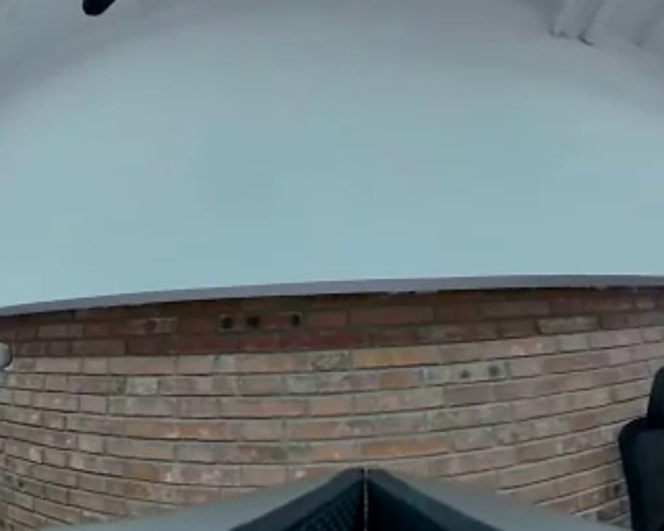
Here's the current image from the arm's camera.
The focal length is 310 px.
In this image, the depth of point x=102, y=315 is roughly 0.871 metres.
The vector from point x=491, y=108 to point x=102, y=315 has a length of 1.397 metres.
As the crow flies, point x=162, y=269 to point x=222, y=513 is 0.801 metres.
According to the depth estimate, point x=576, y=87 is 0.971 metres from the camera.
